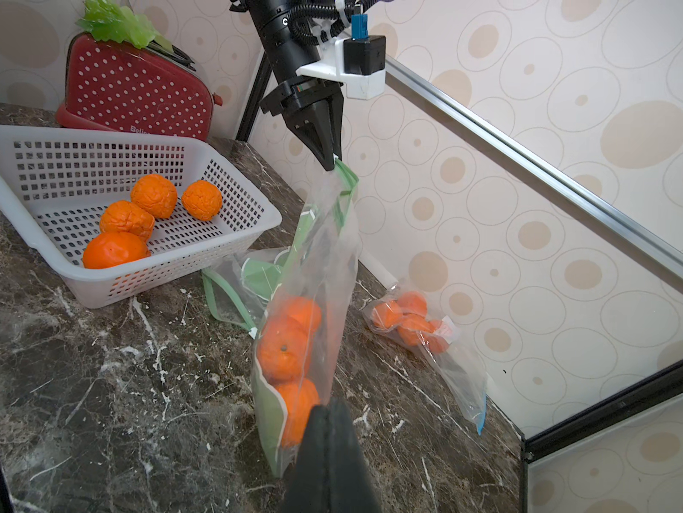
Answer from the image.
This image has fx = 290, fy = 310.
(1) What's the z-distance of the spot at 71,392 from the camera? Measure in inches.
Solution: 11.4 in.
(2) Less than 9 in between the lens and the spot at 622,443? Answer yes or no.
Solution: No.
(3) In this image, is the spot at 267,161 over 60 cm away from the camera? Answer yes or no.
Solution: Yes.
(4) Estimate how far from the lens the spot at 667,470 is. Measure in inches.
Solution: 18.3 in.
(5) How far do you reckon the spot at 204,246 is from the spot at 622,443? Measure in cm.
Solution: 80.2 cm.
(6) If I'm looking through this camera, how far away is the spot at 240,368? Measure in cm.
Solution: 40.9 cm.
